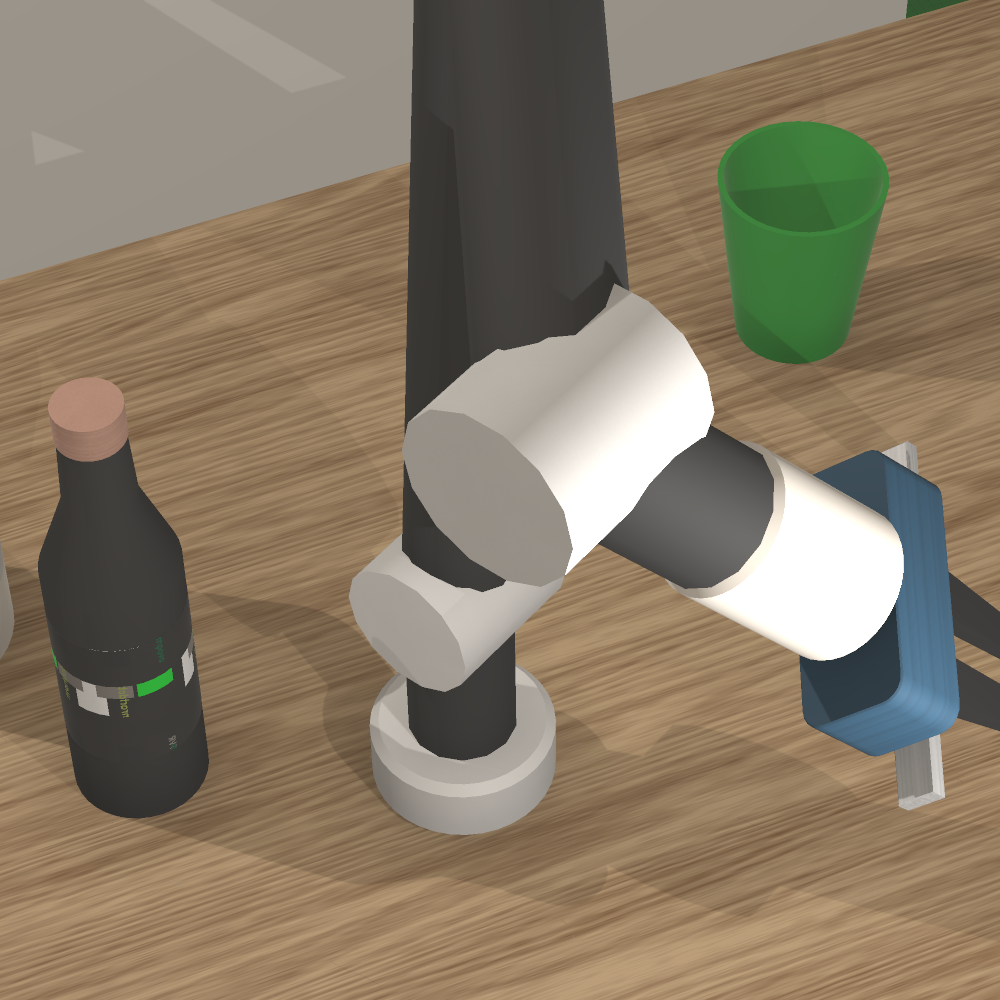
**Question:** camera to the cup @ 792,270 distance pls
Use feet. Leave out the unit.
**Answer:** 5.1

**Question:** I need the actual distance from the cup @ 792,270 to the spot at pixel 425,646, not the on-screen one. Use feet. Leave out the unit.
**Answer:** 1.1

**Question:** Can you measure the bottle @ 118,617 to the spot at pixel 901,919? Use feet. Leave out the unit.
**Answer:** 1.2

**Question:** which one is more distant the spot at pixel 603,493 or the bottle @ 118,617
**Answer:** bottle @ 118,617

